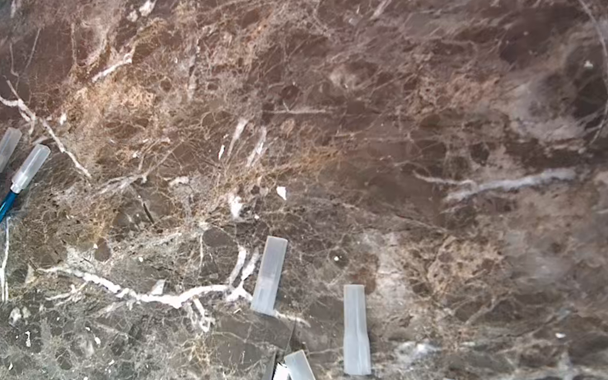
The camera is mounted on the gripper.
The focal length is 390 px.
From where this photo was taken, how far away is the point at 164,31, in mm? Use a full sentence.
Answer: The point at 164,31 is at a depth of 285 mm.
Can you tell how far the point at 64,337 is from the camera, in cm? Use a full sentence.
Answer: The point at 64,337 sits 26.6 cm from the camera.
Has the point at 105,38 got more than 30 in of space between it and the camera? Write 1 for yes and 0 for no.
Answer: 0
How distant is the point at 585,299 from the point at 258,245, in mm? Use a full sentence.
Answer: Going straight from the point at 258,245 to the point at 585,299 covers 148 mm.
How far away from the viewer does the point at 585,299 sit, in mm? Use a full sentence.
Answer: From the viewpoint of this photo, the point at 585,299 is 180 mm away.
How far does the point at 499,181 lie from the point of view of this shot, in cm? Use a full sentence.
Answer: Seen from the camera, the point at 499,181 lies at a depth of 19.9 cm.
